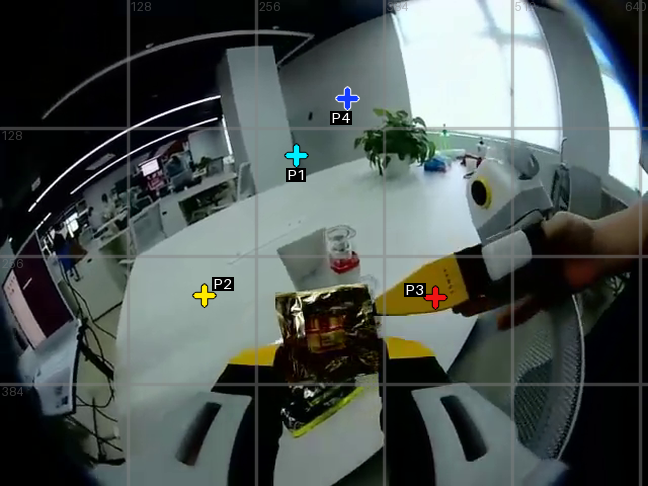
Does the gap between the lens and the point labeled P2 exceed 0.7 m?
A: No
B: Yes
A
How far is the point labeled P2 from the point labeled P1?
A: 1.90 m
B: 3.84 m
B
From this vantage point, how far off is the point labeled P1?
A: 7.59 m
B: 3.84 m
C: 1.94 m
B
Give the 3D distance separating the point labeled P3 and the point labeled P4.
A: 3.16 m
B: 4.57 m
A
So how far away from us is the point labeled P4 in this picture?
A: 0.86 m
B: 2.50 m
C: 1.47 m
B
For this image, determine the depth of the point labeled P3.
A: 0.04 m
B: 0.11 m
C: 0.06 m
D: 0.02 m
B
